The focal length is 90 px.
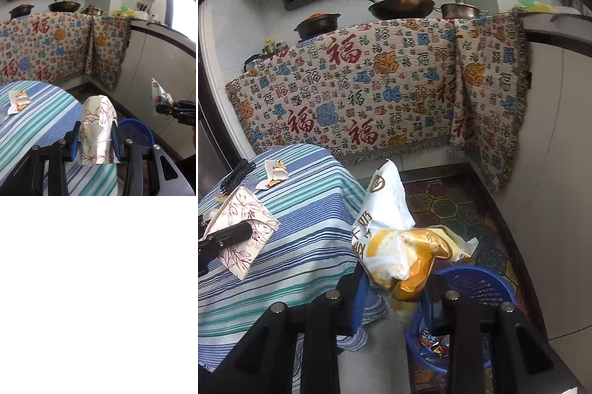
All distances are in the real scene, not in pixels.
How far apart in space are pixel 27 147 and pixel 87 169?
0.460ft

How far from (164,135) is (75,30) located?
1.071 m

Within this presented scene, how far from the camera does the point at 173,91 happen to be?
44.1 centimetres

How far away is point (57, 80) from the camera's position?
2.373ft

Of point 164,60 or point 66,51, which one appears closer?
point 164,60

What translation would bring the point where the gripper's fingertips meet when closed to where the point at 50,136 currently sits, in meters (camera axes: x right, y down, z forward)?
(-0.103, 0.052, 0.050)

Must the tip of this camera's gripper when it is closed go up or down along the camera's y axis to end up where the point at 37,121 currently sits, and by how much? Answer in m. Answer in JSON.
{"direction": "down", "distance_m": 0.025}

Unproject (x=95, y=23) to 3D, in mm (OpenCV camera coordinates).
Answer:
(-16, -602, 573)

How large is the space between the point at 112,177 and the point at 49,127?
0.596 ft

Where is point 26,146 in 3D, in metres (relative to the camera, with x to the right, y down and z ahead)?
(-0.161, 0.109, 0.142)

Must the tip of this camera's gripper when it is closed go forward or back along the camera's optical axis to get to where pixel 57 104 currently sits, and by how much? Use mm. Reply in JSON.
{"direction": "forward", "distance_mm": 130}

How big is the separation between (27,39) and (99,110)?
2.055 ft

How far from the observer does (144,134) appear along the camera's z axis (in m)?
0.509

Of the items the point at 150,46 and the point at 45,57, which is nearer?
the point at 150,46

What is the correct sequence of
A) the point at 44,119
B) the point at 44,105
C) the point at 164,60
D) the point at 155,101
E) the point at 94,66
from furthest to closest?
the point at 94,66 > the point at 164,60 > the point at 44,105 > the point at 44,119 > the point at 155,101

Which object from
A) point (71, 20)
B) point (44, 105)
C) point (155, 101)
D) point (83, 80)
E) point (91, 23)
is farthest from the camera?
point (83, 80)

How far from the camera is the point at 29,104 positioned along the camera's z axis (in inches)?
9.26

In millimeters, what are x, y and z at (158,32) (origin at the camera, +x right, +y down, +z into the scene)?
(362, -387, 363)

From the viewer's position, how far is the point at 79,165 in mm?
145

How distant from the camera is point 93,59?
77.4 centimetres

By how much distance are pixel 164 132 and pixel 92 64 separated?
2.797 feet

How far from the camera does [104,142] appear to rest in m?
0.086

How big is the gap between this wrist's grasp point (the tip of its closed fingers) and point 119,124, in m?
0.408

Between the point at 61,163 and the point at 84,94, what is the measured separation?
993 mm

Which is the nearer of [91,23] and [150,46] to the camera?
[150,46]

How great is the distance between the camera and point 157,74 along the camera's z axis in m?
0.495

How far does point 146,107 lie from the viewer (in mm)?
645
